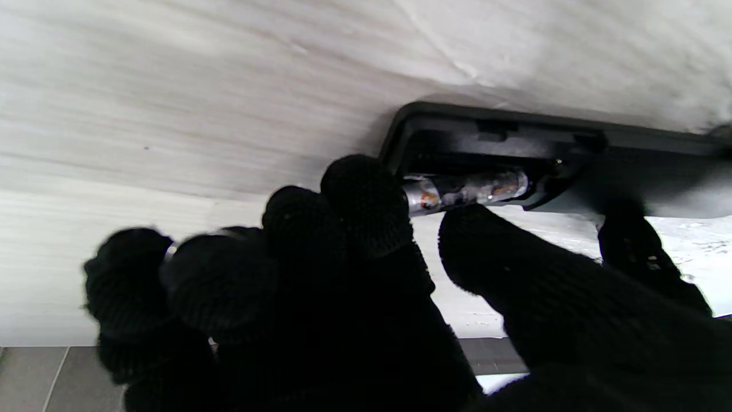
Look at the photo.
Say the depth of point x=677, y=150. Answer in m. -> Somewhere near 0.093 m.
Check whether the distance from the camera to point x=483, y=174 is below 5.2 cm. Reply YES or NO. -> NO.
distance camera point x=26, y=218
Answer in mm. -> It's roughly 108 mm from the lens.
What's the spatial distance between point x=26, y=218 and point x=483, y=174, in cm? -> Somewhere around 15.5 cm.
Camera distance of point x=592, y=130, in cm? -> Its depth is about 8.8 cm.
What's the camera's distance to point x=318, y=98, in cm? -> It's 7.6 cm away.
